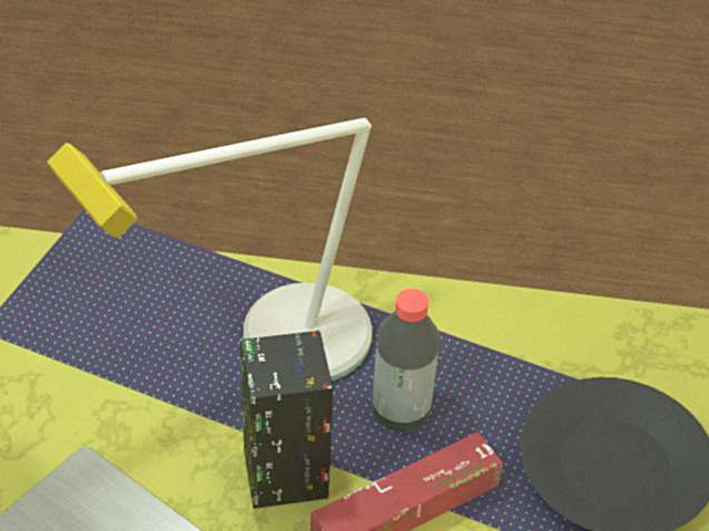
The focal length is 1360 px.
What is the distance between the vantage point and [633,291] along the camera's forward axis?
256.5 cm

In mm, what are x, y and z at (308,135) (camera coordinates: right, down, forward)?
(-41, -116, 1219)

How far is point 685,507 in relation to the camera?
1.279 m

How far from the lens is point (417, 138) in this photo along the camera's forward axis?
9.336 feet

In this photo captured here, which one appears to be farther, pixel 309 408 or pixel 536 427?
pixel 536 427

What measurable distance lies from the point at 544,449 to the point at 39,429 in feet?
1.616

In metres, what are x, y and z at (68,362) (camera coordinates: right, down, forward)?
(-0.291, 0.099, 1.394)

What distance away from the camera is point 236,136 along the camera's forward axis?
2827 mm

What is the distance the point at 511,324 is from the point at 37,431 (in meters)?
0.501

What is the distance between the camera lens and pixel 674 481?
51.64 inches

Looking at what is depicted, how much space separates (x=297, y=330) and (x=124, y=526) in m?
0.281

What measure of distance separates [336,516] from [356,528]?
0.022 metres

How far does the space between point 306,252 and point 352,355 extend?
1.220m

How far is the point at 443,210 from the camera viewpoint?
106.21 inches

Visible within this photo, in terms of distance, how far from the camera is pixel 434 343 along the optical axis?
1.277 m

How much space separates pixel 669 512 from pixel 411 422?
26.1 centimetres

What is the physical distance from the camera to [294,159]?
2785 mm

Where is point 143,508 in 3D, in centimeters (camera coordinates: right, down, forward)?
(-19.5, 22.4, 126.2)

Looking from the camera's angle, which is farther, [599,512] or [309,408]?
[599,512]

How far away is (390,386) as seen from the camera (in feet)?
4.277
